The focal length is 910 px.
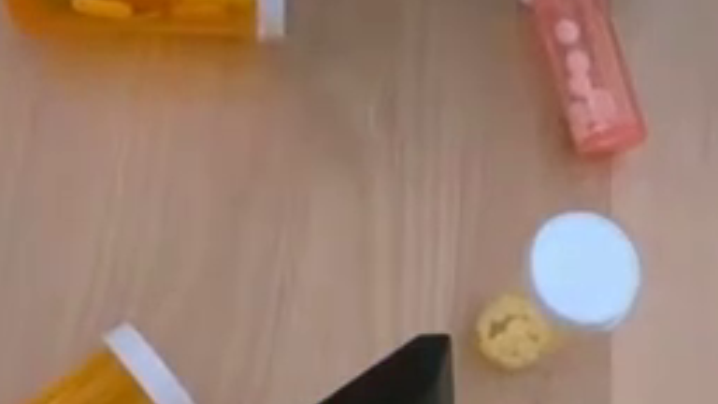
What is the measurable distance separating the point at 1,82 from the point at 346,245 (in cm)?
9.9

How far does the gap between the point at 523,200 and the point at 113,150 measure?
113mm

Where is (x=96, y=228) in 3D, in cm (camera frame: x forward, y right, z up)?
(24.9, -6.5, -0.7)

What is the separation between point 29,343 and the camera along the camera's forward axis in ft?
0.775

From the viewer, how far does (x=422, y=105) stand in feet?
0.904

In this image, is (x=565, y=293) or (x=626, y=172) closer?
(x=565, y=293)

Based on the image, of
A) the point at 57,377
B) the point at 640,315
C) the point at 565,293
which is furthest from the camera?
the point at 640,315

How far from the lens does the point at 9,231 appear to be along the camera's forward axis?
0.246 metres

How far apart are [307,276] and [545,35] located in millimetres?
107

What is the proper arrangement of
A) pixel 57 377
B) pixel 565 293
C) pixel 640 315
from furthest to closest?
pixel 640 315 > pixel 57 377 > pixel 565 293

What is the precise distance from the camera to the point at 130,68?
26.7 centimetres

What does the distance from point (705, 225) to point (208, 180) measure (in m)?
0.149

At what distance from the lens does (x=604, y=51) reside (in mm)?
277

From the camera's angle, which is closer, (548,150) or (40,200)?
(40,200)

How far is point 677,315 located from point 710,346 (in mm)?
14

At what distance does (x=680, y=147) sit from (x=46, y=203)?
0.185 meters

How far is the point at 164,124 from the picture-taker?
0.861 ft

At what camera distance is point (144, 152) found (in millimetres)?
258

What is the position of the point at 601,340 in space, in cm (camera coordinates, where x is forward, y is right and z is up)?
(25.4, 7.0, -4.0)

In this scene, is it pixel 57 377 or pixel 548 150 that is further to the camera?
pixel 548 150

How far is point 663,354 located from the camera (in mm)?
254

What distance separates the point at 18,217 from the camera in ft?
0.813

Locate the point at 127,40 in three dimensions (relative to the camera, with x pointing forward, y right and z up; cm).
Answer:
(27.0, -6.2, 4.5)
